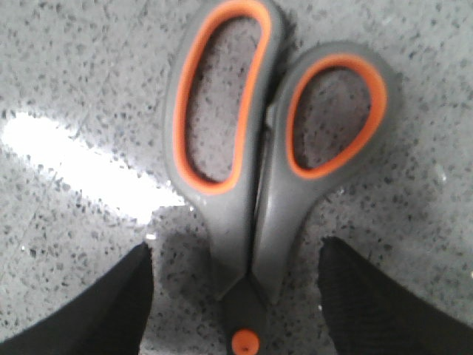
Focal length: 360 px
### to reach the scissors at (253, 231) the gripper should move how much each direction in its frame
Right by 0.005 meters, then up by 0.006 meters, then forward by 0.014 meters.

